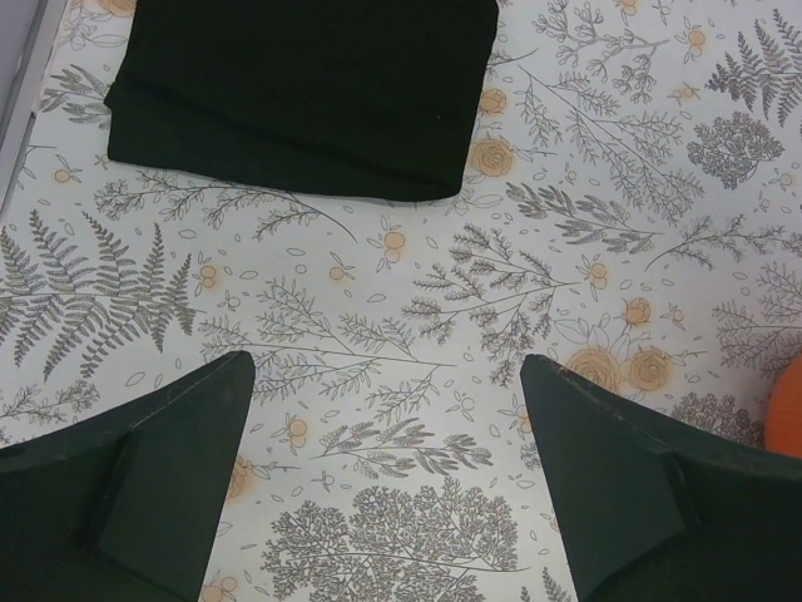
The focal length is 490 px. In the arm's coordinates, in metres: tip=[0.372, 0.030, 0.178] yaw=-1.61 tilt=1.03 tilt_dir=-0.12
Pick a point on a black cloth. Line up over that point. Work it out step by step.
Black cloth: pixel (316, 97)
Spot straight below the gripper: (355, 370)
Error right in the image ≈ -0.029 m
Error up in the image ≈ 0.166 m
Image right, in the arm's axes = (cos(yaw), sin(yaw)) = (cos(-1.61), sin(-1.61)) = (-0.039, -0.999)
Image up, in the arm's axes = (-sin(yaw), cos(yaw)) = (0.999, -0.039)
Move = error right · image right + error up · image up = -0.029 · (-0.039, -0.999) + 0.166 · (0.999, -0.039) = (0.167, 0.022) m
Target = tip + move = (0.372, 0.030) + (0.167, 0.022) = (0.539, 0.052) m
Distance to move = √(0.167² + 0.022²) = 0.168 m
Lined up to begin with (within 0.02 m)? 0.168 ≥ 0.02, so no
